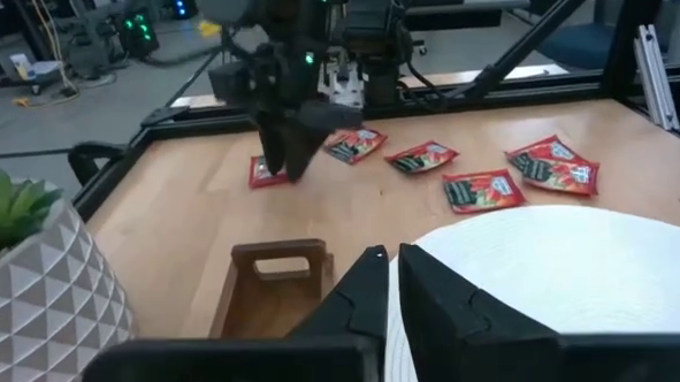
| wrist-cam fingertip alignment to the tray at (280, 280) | left by 7cm, down by 12cm |
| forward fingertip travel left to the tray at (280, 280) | 16cm |
